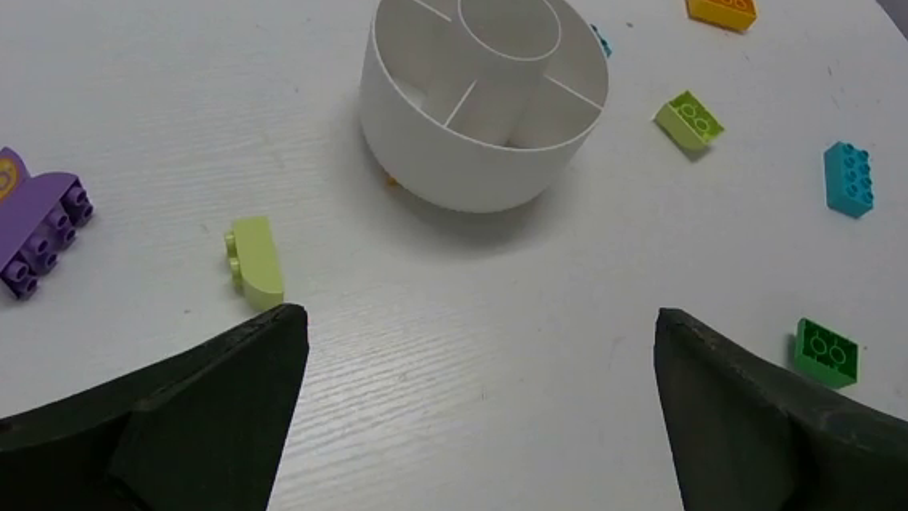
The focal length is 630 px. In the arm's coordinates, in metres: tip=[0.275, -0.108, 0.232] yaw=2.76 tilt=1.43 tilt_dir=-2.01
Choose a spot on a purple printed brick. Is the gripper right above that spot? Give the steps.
Purple printed brick: at (44, 209)
Going straight down, the gripper lands at: (355, 483)
Offset right in the image ≈ -0.174 m
Offset up in the image ≈ 0.114 m
Image right, in the arm's axes = (cos(yaw), sin(yaw)) = (cos(2.76), sin(2.76)) = (-0.928, 0.372)
Image up, in the arm's axes = (-sin(yaw), cos(yaw)) = (-0.372, -0.928)
Move = offset right × image right + offset up × image up = -0.174 × (-0.928, 0.372) + 0.114 × (-0.372, -0.928) = (0.119, -0.171) m
Goal = tip + move = (0.275, -0.108) + (0.119, -0.171) = (0.394, -0.279) m
Length of the move = √(0.119² + (-0.171)²) = 0.208 m
Lined up (within 0.02 m)? 0.208 ≥ 0.02, so no
